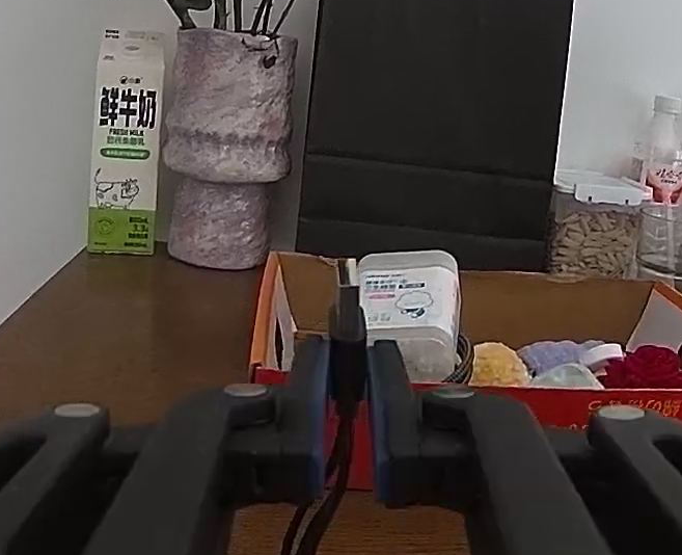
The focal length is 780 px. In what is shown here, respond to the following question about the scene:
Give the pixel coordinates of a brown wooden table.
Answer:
[66,333]

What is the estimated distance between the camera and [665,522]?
2.82 inches

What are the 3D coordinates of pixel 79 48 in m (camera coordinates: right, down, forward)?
(-0.301, -0.255, 0.823)

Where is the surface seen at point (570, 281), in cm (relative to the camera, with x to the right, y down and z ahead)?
(18.8, 0.6, 61.9)

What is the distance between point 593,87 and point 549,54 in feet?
0.49

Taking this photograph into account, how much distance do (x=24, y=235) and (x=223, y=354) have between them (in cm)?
43.3

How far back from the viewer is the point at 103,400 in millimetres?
483

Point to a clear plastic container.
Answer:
[409,301]

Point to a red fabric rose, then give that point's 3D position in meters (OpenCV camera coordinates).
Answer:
(653, 366), at (0.191, 0.059, 0.450)

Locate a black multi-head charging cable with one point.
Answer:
[349, 317]

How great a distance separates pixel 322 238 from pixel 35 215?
361mm

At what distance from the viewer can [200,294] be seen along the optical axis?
0.70 m

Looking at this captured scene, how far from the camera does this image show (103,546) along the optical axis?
6.7 cm

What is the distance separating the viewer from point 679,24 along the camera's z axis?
825 mm

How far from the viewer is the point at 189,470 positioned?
0.08m

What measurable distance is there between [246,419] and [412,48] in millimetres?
680

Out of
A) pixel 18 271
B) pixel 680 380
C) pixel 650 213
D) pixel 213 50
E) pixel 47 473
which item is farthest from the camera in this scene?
pixel 18 271

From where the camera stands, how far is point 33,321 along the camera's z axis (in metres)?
0.59

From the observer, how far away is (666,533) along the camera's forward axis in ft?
0.23

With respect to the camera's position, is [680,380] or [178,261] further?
[178,261]

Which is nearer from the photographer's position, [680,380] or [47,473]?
[47,473]
